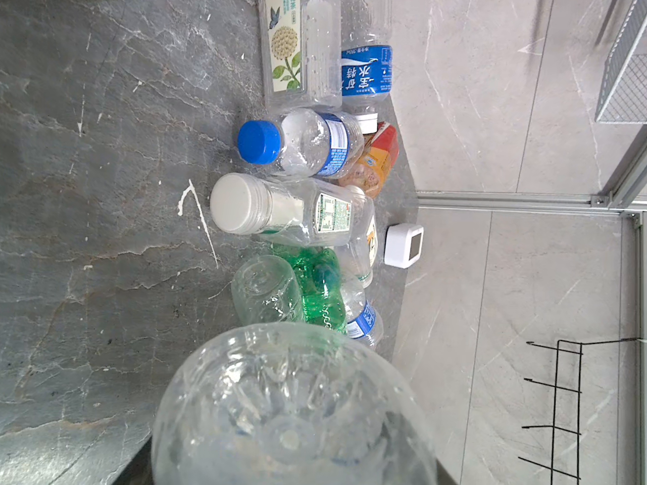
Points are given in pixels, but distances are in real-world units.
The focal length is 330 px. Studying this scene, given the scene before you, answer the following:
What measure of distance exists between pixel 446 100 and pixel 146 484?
72.9 cm

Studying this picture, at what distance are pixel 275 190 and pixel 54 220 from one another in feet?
0.455

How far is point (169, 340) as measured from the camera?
0.220 meters

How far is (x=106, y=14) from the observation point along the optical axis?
6.50 inches

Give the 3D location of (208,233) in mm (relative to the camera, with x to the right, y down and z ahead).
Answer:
(-89, -6, 246)

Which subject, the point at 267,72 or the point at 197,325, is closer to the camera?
the point at 197,325

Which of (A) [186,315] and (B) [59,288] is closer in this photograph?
(B) [59,288]

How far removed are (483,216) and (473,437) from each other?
0.517m

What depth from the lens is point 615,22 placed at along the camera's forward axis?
1.631 feet

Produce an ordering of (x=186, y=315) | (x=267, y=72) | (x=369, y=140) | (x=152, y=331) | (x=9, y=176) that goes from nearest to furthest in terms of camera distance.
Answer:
(x=9, y=176) → (x=152, y=331) → (x=186, y=315) → (x=267, y=72) → (x=369, y=140)

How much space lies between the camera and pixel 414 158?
0.865m

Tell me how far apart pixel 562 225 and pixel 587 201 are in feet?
0.222

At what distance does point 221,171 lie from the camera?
0.252 m

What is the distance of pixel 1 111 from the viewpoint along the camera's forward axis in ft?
0.422

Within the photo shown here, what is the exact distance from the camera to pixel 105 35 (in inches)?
6.51

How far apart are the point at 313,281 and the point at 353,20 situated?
0.892ft

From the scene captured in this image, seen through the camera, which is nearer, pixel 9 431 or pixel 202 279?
pixel 9 431

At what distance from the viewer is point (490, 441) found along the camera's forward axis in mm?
787

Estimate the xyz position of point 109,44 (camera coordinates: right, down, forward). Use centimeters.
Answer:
(-11.6, -10.0, 16.8)

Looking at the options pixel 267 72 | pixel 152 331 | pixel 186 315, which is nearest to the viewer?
pixel 152 331

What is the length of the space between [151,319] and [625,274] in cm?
97.3

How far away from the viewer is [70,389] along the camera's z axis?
0.534ft

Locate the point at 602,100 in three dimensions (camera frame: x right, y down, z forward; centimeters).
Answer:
(35.4, -17.0, 47.9)
